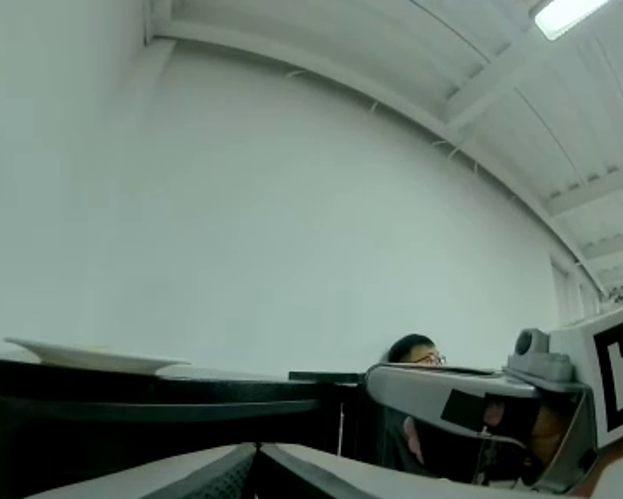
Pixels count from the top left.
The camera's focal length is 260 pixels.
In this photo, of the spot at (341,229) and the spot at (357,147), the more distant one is the spot at (357,147).
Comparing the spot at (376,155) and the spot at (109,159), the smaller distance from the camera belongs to the spot at (109,159).
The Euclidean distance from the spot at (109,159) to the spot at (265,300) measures 3 feet.
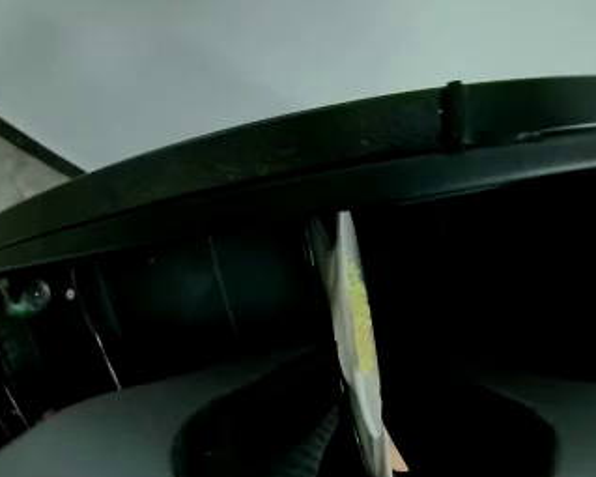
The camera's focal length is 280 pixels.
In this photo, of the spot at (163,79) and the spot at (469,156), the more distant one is the spot at (163,79).
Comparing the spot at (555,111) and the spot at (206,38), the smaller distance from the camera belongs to the spot at (555,111).
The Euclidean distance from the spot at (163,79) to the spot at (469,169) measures 2 feet.
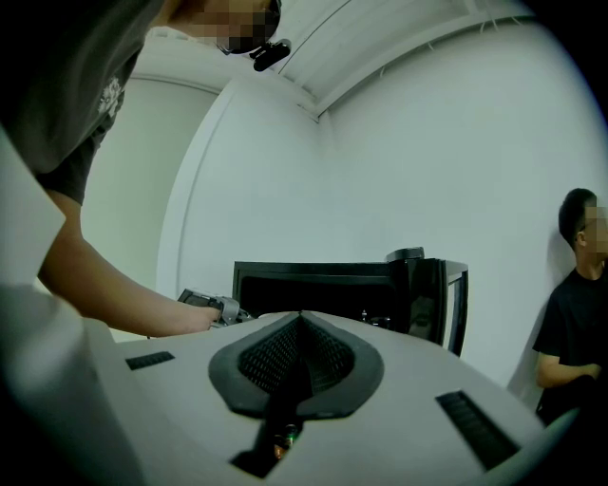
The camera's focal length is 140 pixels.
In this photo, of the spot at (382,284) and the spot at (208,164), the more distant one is the spot at (208,164).
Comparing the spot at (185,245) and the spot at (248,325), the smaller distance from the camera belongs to the spot at (248,325).
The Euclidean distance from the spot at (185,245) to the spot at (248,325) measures 2 feet.
